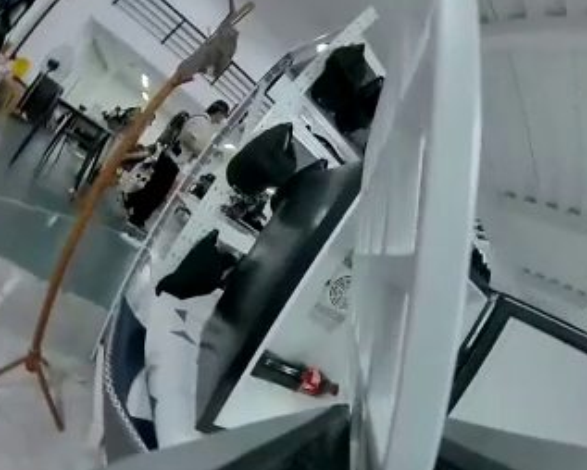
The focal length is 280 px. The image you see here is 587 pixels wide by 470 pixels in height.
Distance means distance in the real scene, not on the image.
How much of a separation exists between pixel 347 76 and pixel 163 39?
21.750 ft

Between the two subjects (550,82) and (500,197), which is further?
(500,197)

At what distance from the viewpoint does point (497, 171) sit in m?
2.46

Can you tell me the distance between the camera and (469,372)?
417 mm

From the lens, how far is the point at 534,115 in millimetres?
1589

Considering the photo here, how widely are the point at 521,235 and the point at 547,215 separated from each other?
2.677 ft

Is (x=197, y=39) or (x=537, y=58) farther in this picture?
(x=197, y=39)

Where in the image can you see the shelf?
(412, 230)

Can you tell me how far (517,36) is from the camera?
1.07 m

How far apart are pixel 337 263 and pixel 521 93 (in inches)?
83.32

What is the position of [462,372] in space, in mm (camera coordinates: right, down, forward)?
(313, 263, 427)

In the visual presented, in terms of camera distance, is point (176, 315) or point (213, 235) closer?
point (176, 315)

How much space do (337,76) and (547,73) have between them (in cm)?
159.1

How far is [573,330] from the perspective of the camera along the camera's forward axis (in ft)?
1.03

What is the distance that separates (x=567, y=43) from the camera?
2.821 feet

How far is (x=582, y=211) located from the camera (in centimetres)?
184.3

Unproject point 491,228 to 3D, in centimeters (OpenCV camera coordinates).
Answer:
(270.1, -15.3, 325.6)

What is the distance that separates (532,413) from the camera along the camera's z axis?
1.007ft
